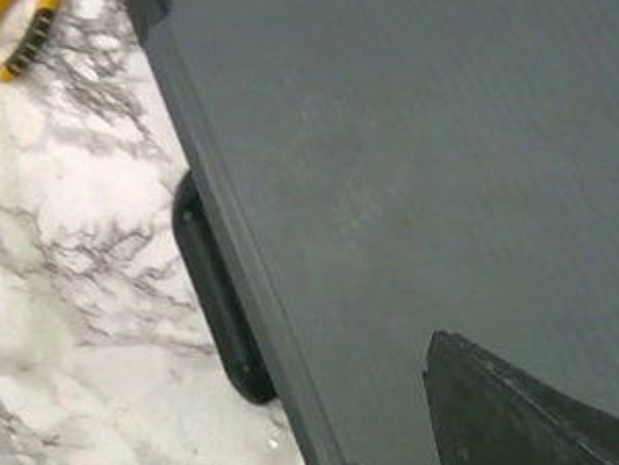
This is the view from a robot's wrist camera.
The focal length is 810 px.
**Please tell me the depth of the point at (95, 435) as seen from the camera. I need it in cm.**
49.2 centimeters.

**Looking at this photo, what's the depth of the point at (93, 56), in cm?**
52.9 centimeters.

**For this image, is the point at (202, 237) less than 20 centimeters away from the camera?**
No.

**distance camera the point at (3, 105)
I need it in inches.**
21.8 inches.

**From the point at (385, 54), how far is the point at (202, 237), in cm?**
16.6 centimeters.

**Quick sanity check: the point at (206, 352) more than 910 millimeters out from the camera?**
No.

